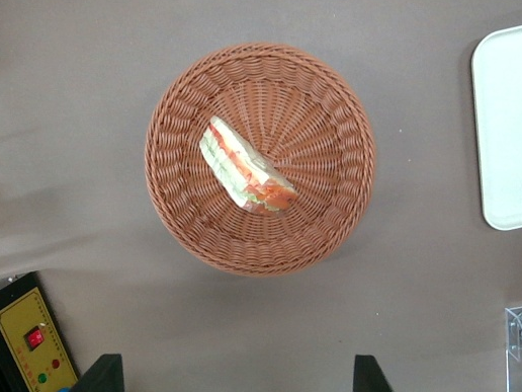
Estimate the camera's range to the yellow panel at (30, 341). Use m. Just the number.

0.556

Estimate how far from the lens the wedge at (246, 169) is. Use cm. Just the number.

44.5

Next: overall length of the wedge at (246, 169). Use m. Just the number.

0.144

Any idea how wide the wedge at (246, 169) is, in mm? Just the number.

58

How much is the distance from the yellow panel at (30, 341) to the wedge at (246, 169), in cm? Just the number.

40.3

